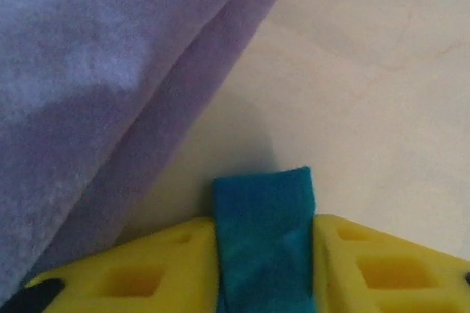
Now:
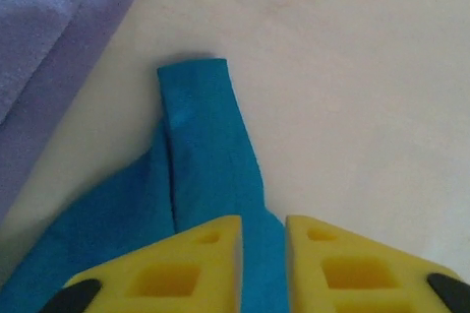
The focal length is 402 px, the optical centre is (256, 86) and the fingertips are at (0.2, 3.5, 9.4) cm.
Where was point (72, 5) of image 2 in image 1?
[154, 82]
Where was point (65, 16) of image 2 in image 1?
[142, 98]
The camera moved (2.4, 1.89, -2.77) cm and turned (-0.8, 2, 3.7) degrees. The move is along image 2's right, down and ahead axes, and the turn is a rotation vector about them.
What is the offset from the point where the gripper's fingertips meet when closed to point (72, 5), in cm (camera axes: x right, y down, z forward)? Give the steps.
In image 1: (154, 82)
Lens distortion: small
With the camera's turn undone = (154, 82) rotated by (0.8, -2, -3.7) degrees = (139, 83)
Shift in y = 83 - 5 = 78 px
Pixels from centre = 83 - 86 = -3 px
Depth = (focal length * move down - pixels from centre * move ahead) / shift = (402 * 1.89 - (-3) * (-2.77)) / 78 = (759.78 - 8.31) / 78 = 751.47 / 78 = 9.6 cm
Right of the camera = (x - centre x) * depth / focal length = (72 - 256) * 9.6 / 402 = -4.4 cm
Down from the camera = (y - centre y) * depth / focal length = (5 - 86) * 9.6 / 402 = -1.9 cm
From the fingertips = (right, down, depth) - fingertips = (-4.4, -1.9, 9.6) - (0.2, 3.5, 9.4) = (-4.6, -5.4, 0.2) cm
Between the fingers? no
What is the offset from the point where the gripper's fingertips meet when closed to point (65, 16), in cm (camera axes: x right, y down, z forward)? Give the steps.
In image 1: (142, 98)
Lens distortion: small
With the camera's turn undone = (142, 98) rotated by (0.8, -2, -3.7) degrees = (128, 100)
Shift in y = 100 - 16 = 84 px
Pixels from centre = 100 - 86 = 14 px
Depth = (focal length * move down - pixels from centre * move ahead) / shift = (402 * 1.89 - 14 * (-2.77)) / 84 = (759.78 - (-38.78)) / 84 = 798.56 / 84 = 9.5 cm
Right of the camera = (x - centre x) * depth / focal length = (65 - 256) * 9.5 / 402 = -4.5 cm
Down from the camera = (y - centre y) * depth / focal length = (16 - 86) * 9.5 / 402 = -1.7 cm
From the fingertips = (right, down, depth) - fingertips = (-4.5, -1.7, 9.5) - (0.2, 3.5, 9.4) = (-4.7, -5.2, 0.1) cm
Between the fingers? no
